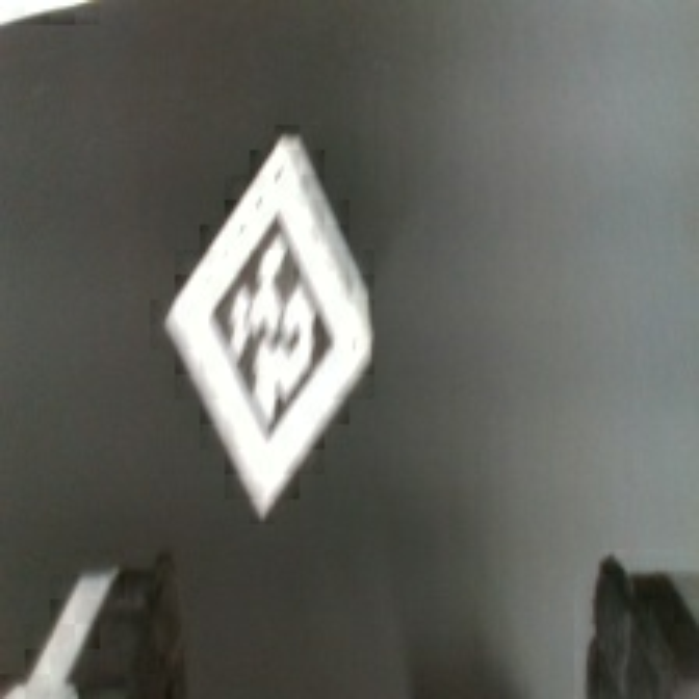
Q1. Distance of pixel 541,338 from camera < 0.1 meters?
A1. No

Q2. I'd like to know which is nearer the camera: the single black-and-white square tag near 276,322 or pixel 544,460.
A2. The single black-and-white square tag near 276,322, by the look of it.

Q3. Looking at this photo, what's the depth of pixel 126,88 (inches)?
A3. Somewhere near 5.1 inches.

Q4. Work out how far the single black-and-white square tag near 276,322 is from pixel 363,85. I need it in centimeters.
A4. Looks like 4.7 centimeters.

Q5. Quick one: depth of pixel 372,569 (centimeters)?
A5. I'd say 14.5 centimeters.

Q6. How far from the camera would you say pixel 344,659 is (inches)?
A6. It's 5.8 inches away.

